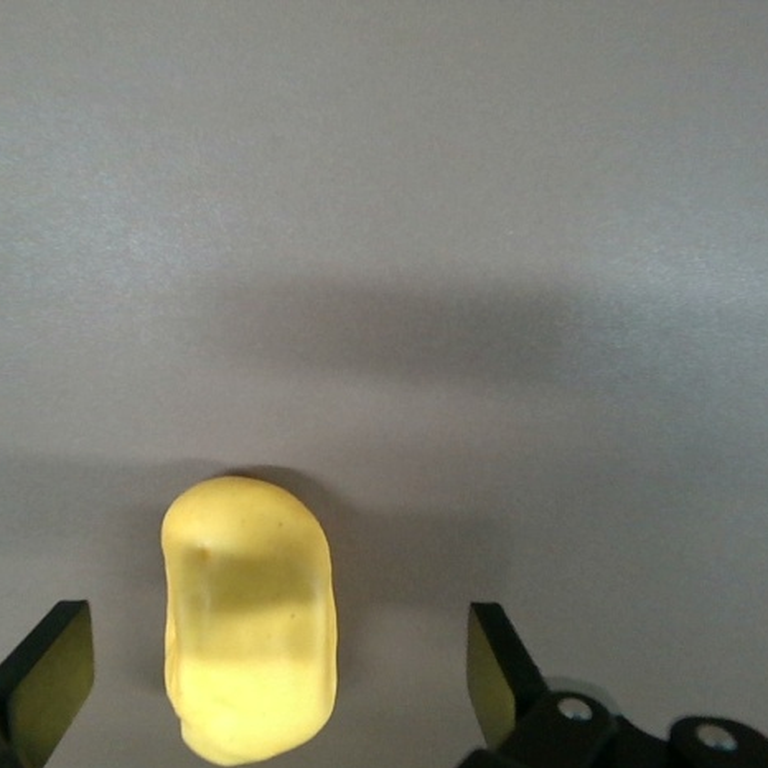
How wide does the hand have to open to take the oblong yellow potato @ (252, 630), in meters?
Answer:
0.048 m
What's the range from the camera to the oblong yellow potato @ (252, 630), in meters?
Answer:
0.170 m
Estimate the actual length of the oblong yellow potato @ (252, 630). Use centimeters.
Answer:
7.8 cm
